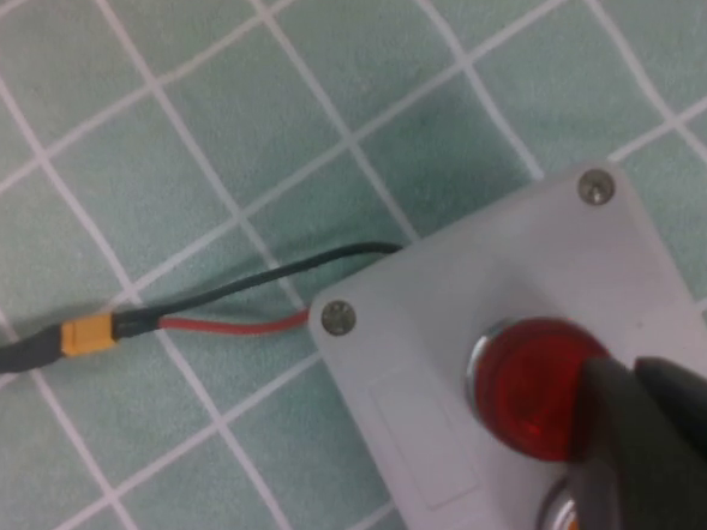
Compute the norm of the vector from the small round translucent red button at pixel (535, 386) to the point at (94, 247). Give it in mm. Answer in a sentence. The straight-line distance between the small round translucent red button at pixel (535, 386) and the point at (94, 247) is 151 millimeters.
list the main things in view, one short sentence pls There's a white box with a red button, red and black wires with a yellow connector, a green cloth with white grid lines, and dark gripper fingers.
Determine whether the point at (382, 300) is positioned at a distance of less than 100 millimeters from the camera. Nope
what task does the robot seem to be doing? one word Pressing
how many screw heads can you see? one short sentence Two screw heads are visible.
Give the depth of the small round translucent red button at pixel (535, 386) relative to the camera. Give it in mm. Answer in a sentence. From the lens, the small round translucent red button at pixel (535, 386) is about 130 millimeters away.
